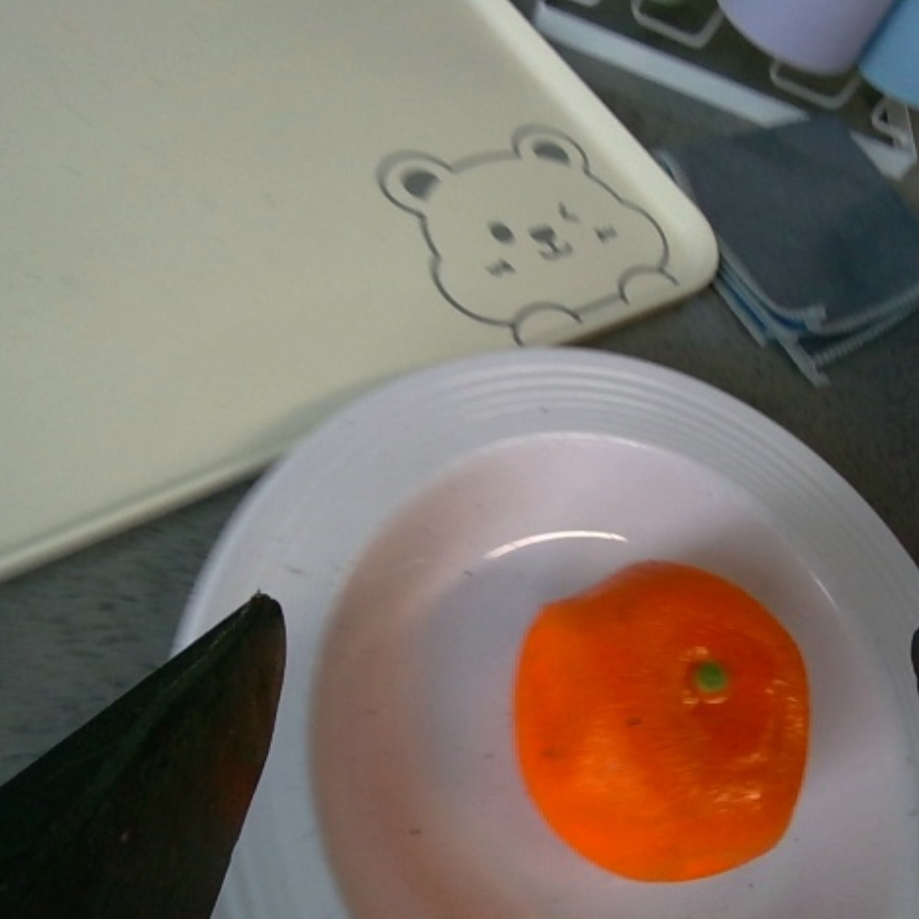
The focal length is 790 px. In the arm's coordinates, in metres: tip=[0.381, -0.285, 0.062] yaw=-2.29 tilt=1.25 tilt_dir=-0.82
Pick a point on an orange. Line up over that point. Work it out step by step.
Orange: pixel (661, 684)
Where the gripper would land: (409, 838)
Offset right in the image ≈ 0.043 m
Offset up in the image ≈ 0.024 m
Image right, in the arm's axes = (cos(yaw), sin(yaw)) = (cos(-2.29), sin(-2.29)) = (-0.659, -0.752)
Image up, in the arm's axes = (-sin(yaw), cos(yaw)) = (0.752, -0.659)
Move = offset right × image right + offset up × image up = 0.043 × (-0.659, -0.752) + 0.024 × (0.752, -0.659) = (-0.010, -0.048) m
New position = tip + move = (0.381, -0.285) + (-0.010, -0.048) = (0.371, -0.333) m
Length of the move = √((-0.010)² + (-0.048)²) = 0.049 m
Lined up before moving (within 0.02 m)? 0.049 ≥ 0.02, so no
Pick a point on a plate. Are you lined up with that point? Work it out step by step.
Plate: pixel (481, 486)
Where the gripper would land: (409, 838)
Offset right in the image ≈ 0.006 m
Offset up in the image ≈ 0.087 m
Image right, in the arm's axes = (cos(yaw), sin(yaw)) = (cos(-2.29), sin(-2.29)) = (-0.659, -0.752)
Image up, in the arm's axes = (-sin(yaw), cos(yaw)) = (0.752, -0.659)
Move = offset right × image right + offset up × image up = 0.006 × (-0.659, -0.752) + 0.087 × (0.752, -0.659) = (0.061, -0.062) m
New position = tip + move = (0.381, -0.285) + (0.061, -0.062) = (0.442, -0.347) m
Length of the move = √(0.061² + (-0.062)²) = 0.087 m
Lined up (within 0.02 m)? 0.087 ≥ 0.02, so no
